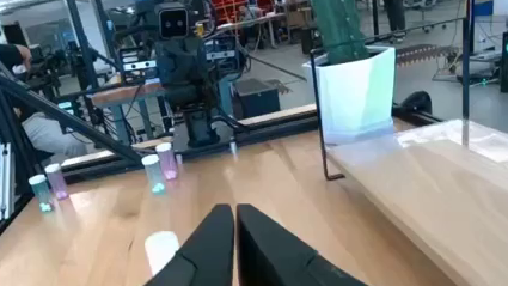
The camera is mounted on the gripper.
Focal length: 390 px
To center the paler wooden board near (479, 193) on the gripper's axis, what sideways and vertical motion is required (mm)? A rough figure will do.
244 mm right and 101 mm down.
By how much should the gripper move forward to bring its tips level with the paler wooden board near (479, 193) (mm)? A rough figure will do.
221 mm.
